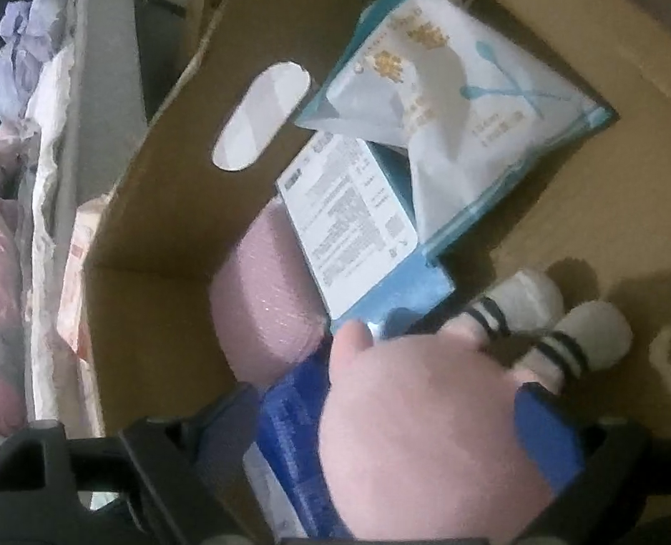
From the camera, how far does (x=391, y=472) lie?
15.1 cm

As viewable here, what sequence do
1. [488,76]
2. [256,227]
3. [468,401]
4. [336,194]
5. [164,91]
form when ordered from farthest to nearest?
[164,91] > [256,227] > [336,194] > [488,76] > [468,401]

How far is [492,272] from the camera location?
0.22m

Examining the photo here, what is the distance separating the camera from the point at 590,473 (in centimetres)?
6.9

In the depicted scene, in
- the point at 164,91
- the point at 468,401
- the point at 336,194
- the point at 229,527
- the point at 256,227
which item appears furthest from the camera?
the point at 164,91

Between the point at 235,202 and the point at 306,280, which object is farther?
the point at 235,202

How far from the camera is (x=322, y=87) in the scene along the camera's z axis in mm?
243

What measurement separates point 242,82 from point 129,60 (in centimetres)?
127.2

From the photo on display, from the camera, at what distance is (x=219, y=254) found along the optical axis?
1.136 feet

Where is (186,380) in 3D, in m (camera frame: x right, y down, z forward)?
(-0.089, 0.064, 0.306)

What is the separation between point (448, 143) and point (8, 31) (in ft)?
5.96

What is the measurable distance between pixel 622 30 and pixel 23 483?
5.12 inches

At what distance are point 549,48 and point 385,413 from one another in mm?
158

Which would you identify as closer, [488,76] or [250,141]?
[488,76]

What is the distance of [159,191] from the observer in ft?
0.97

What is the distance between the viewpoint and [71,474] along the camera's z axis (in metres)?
0.07

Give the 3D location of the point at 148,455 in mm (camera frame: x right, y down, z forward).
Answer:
(-31, 29, 80)

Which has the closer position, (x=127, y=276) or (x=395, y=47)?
(x=395, y=47)

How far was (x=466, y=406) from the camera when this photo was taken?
149 mm

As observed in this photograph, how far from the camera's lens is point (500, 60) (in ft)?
0.62

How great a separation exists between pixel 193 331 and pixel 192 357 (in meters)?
0.02

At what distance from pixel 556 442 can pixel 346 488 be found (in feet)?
0.28

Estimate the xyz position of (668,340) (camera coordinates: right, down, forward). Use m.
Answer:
(0.117, 0.024, 0.162)
